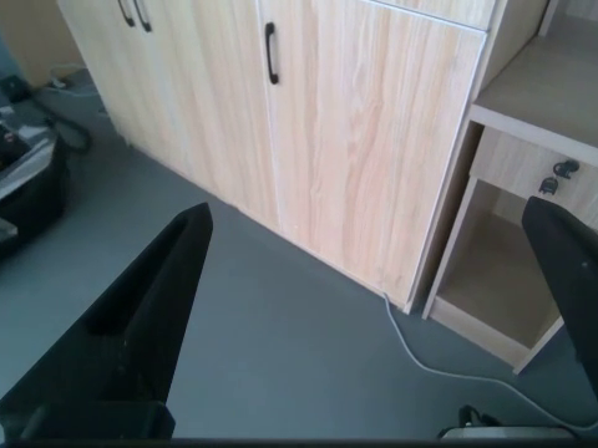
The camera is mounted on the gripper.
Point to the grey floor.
[241, 336]

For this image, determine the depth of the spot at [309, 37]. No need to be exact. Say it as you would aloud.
seventy-one centimetres

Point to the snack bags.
not found

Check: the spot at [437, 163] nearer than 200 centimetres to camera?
yes

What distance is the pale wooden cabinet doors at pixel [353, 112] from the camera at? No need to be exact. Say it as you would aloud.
seventy-four centimetres

